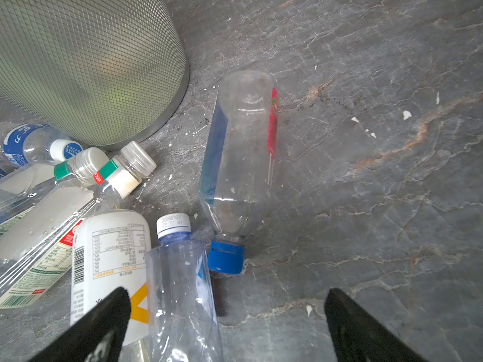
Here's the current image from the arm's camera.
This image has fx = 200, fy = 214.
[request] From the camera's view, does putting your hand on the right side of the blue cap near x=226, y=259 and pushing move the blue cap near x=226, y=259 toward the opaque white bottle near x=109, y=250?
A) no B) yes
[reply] B
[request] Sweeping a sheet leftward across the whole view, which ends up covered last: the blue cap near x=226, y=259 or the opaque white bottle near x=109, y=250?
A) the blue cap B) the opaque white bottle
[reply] B
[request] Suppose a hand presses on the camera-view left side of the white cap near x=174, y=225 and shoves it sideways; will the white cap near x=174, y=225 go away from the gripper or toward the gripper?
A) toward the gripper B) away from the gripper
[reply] A
